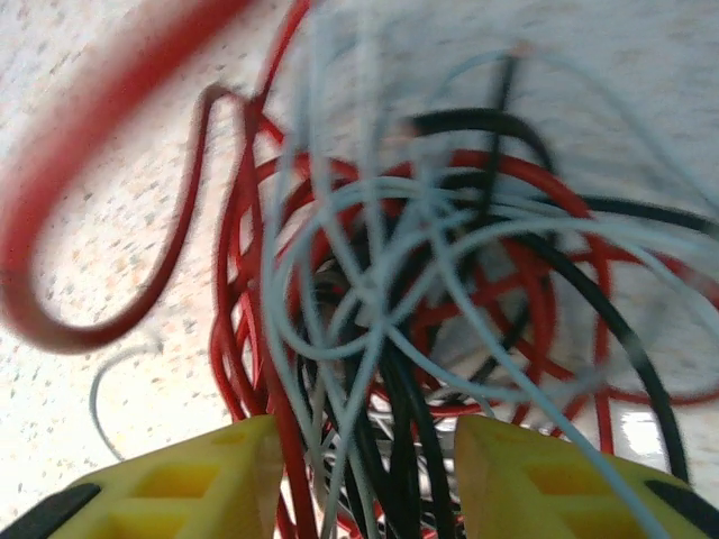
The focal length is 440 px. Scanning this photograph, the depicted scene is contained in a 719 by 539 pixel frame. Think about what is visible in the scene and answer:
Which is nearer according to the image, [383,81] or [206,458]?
[206,458]

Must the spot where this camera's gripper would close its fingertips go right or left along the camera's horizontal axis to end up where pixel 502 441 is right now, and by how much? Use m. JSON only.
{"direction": "right", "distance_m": 0.023}

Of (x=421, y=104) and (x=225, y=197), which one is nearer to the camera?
(x=421, y=104)

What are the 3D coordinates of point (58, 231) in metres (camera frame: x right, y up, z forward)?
(-0.108, 0.015, 0.156)

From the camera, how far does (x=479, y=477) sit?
0.072 meters

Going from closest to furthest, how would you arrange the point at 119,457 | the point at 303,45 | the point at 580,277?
1. the point at 580,277
2. the point at 303,45
3. the point at 119,457

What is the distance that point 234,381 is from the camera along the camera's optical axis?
144 mm

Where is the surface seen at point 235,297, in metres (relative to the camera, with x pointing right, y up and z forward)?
(-0.039, -0.007, 0.136)

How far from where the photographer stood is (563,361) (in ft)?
0.373

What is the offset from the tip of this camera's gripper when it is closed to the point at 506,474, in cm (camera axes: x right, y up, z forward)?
(2.0, 0.5, -2.8)

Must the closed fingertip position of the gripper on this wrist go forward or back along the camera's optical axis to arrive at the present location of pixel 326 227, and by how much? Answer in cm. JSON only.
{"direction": "forward", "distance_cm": 2.4}

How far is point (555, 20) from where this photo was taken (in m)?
0.103

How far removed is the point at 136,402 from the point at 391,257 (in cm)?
11.2

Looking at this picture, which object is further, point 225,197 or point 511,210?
point 225,197

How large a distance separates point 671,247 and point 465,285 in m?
0.048

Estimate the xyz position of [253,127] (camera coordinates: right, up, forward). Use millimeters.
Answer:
(-31, 42, 126)

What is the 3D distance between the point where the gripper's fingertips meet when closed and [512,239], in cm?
5.7

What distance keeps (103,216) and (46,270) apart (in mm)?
35

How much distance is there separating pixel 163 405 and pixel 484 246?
4.80 inches

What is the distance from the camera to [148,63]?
0.443 ft

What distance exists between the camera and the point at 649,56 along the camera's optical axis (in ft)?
0.323

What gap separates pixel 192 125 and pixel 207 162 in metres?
0.012

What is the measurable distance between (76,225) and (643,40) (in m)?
0.176

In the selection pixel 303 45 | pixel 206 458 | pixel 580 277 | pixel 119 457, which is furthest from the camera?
pixel 119 457

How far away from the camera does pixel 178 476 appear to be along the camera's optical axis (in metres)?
0.072

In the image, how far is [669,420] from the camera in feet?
0.318

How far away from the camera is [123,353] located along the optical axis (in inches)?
6.14
